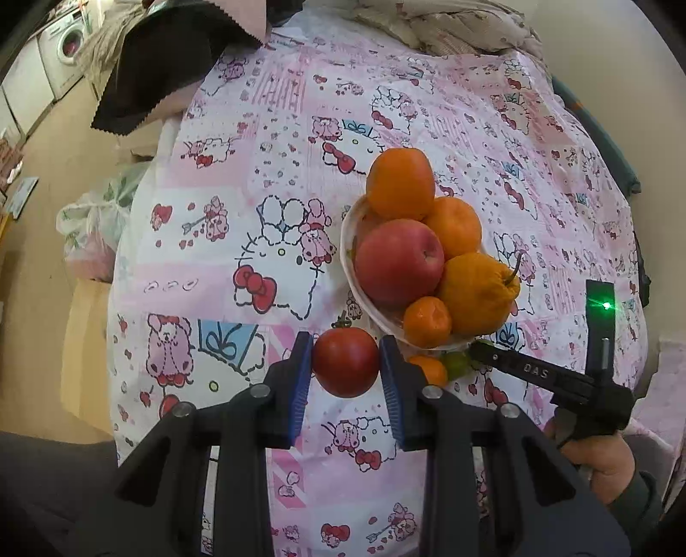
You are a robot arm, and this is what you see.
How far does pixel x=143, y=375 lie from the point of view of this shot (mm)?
165
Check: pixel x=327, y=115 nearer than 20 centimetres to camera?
No
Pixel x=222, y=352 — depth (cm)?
19.9
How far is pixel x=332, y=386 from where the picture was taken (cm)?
10.4
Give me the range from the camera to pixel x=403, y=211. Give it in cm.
24.7
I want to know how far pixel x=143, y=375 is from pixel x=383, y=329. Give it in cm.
21.9
